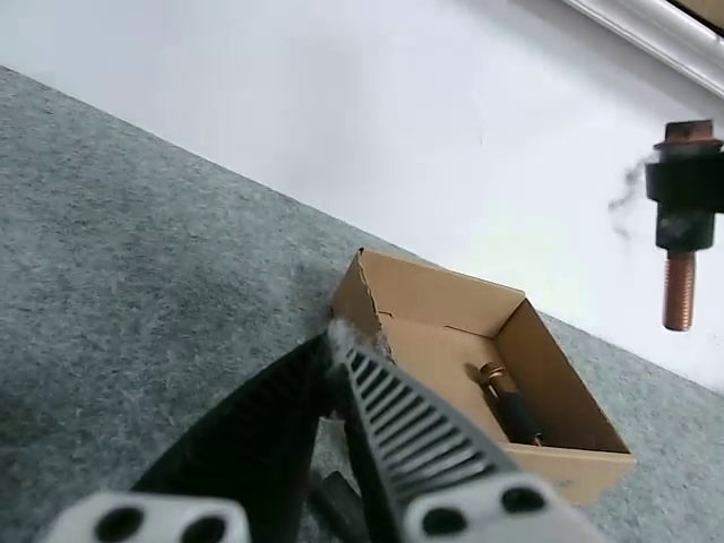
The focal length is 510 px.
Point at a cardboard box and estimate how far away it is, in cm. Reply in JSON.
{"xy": [446, 322], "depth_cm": 40.4}
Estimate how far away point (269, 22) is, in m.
0.40
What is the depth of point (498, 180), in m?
0.46
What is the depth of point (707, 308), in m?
0.52
